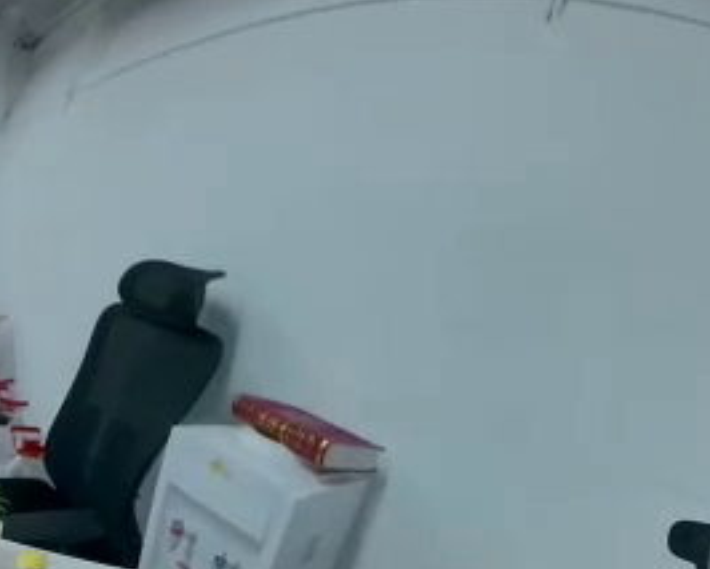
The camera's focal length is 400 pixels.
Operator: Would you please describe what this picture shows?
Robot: A tilted view of a pale wall with a black high-backed office chair and a thick red book lying on a white box-like object beside it.
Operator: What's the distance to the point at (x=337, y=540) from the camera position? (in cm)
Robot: Around 70.9 centimetres.
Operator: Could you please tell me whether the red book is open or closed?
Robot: Closed
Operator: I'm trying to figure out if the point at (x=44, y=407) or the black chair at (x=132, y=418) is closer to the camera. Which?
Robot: The black chair at (x=132, y=418).
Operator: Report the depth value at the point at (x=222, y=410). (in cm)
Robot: Around 102.0 centimetres.
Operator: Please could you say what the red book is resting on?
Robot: A white box-like object
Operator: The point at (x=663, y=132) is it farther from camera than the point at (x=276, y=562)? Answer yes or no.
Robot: Yes.
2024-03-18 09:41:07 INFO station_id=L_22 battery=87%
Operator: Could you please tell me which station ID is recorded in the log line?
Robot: The station ID recorded is L_22.
